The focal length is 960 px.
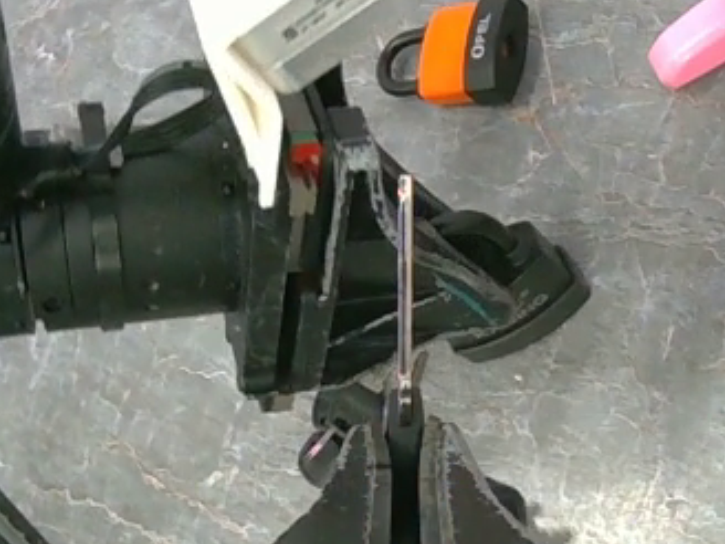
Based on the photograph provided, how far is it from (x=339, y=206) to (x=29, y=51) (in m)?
0.46

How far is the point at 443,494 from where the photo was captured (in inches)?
4.27

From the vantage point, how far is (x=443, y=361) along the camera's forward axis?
1.308 feet

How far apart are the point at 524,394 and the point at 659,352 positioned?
0.183ft

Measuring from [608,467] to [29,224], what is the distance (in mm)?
218

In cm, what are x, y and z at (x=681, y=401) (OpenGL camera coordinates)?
(11.6, -4.7, -33.7)

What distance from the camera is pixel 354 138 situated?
24.6 centimetres

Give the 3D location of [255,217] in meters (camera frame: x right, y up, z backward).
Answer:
(-0.026, 0.013, -0.242)

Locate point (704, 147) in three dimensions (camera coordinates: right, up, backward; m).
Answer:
(0.131, 0.047, -0.361)

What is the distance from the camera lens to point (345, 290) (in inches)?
11.21

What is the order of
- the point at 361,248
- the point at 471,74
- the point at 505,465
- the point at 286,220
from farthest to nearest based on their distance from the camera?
the point at 471,74, the point at 505,465, the point at 361,248, the point at 286,220

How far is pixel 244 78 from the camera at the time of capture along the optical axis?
0.21 metres

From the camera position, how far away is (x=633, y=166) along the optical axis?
376 millimetres

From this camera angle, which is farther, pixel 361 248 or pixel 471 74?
pixel 471 74

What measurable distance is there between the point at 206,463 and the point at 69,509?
9.5 centimetres

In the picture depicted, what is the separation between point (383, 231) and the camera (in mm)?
263

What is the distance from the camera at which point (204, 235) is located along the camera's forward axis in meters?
0.26

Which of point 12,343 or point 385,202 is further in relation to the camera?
point 12,343

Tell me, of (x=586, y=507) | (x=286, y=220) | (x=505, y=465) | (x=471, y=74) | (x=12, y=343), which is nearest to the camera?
(x=286, y=220)

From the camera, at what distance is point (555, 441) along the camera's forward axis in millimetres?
360

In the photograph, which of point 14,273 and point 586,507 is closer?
point 14,273

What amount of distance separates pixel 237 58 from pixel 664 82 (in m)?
0.21

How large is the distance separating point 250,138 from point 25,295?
2.99 inches
